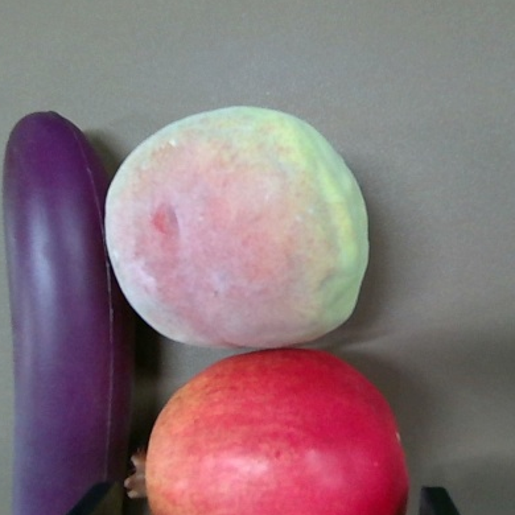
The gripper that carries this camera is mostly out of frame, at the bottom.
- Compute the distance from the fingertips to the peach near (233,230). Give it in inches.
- 3.5 inches
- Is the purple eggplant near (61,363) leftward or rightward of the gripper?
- left
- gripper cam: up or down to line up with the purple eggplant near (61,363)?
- up
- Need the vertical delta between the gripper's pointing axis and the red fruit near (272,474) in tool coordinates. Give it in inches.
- up 0.9 inches
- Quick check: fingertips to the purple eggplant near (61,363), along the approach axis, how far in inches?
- 0.6 inches
